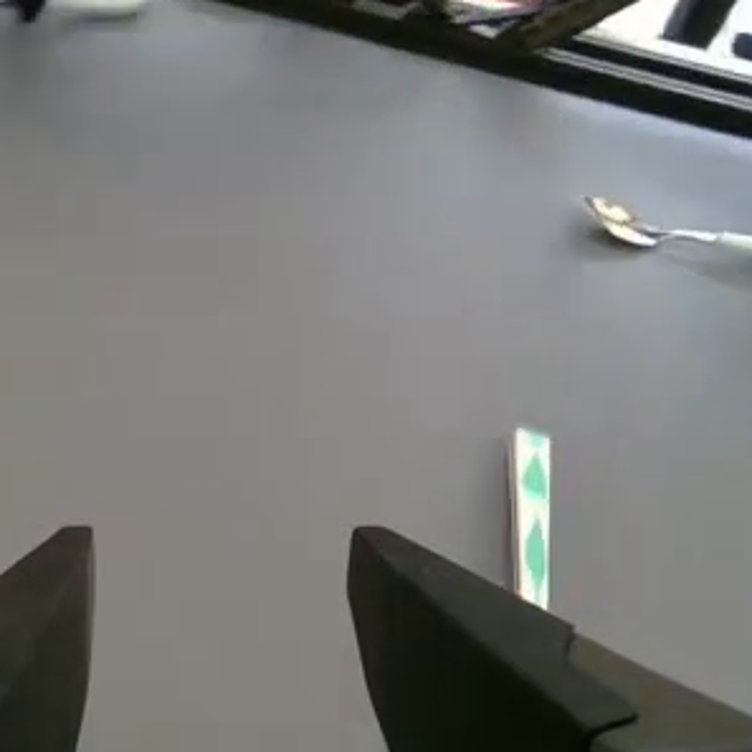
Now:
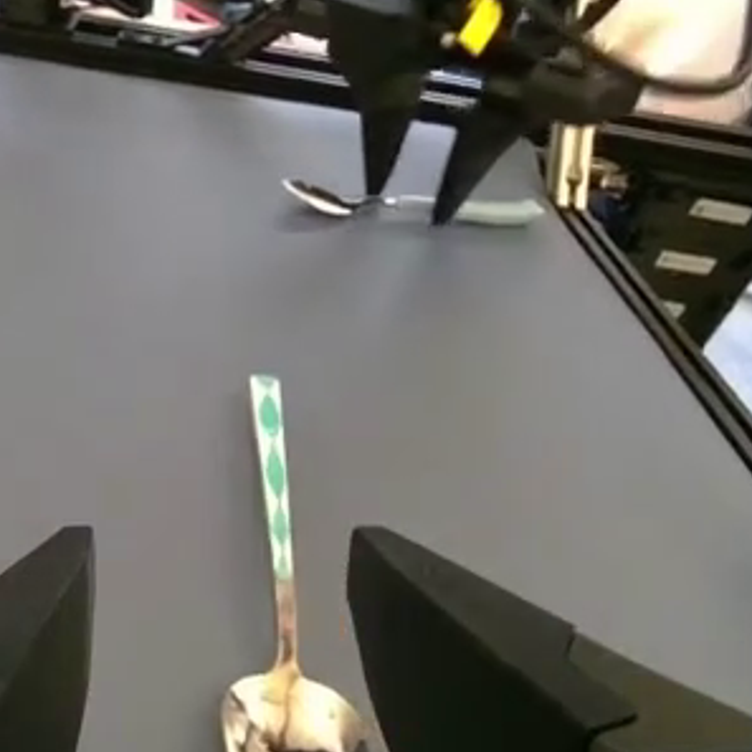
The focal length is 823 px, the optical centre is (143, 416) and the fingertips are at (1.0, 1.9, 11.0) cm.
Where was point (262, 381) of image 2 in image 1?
[530, 437]
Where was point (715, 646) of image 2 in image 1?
out of view
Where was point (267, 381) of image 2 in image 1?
[536, 438]
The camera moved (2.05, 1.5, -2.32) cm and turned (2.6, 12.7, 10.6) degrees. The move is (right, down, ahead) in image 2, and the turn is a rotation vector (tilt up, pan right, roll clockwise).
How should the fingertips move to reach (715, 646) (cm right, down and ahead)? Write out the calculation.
In image 1: out of view, so can't triangulate
Depth ≈ 25.0 cm
Right of the camera ≈ 17.6 cm
Down from the camera ≈ 7.1 cm
Offset = (right, down, depth) - fingertips = (17.6, 7.1, 25.0) - (1.0, 1.9, 11.0) = (16.6, 5.2, 14.0) cm
Is that point where the fingertips would close? no
